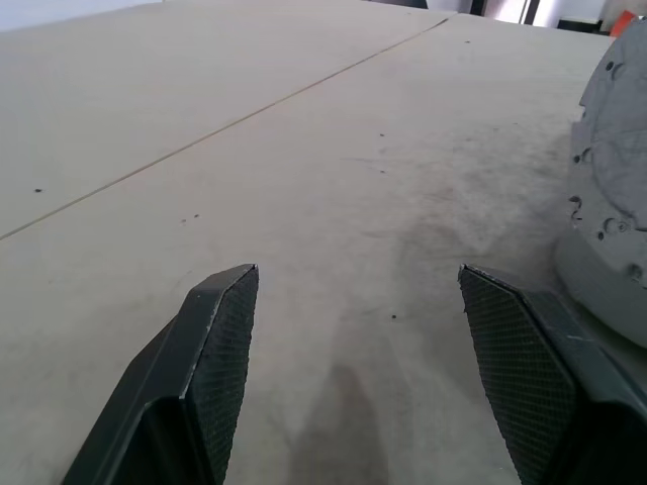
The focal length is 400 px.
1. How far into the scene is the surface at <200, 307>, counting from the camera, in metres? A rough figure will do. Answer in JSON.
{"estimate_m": 0.07}
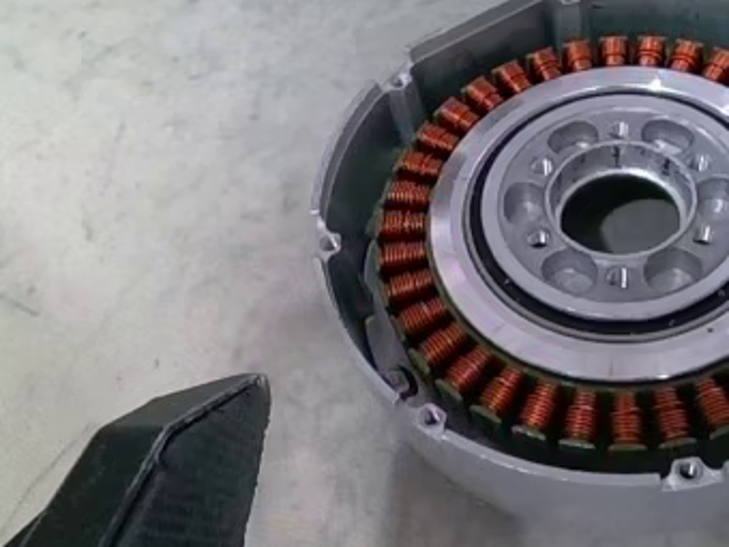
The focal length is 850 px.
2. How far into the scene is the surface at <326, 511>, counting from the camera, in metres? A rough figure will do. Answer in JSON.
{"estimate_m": 0.13}
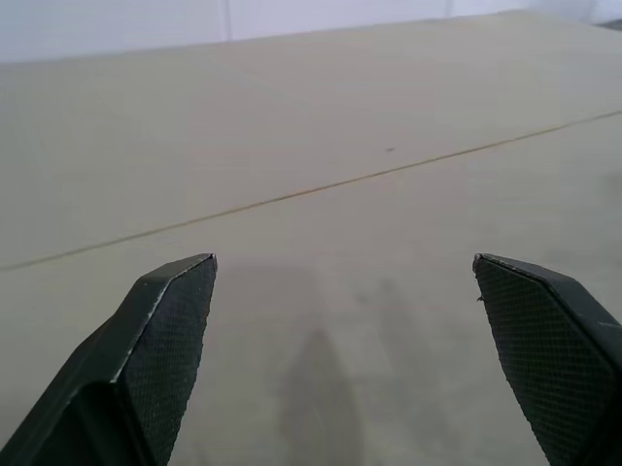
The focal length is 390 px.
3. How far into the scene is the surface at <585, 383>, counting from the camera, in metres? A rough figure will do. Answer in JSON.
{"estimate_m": 0.06}
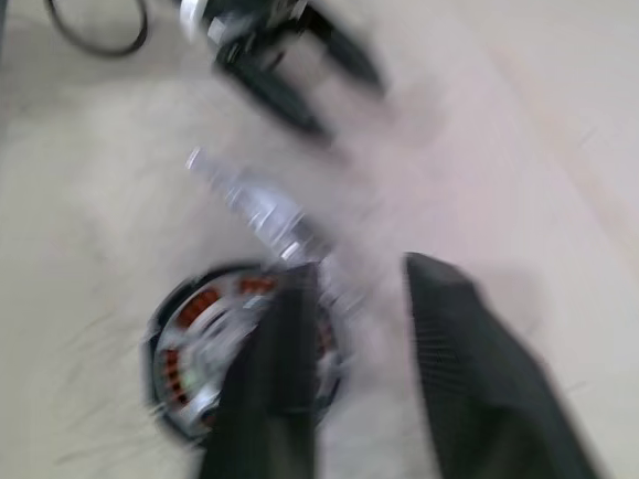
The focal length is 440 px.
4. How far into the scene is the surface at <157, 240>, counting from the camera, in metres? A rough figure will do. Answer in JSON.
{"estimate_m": 0.26}
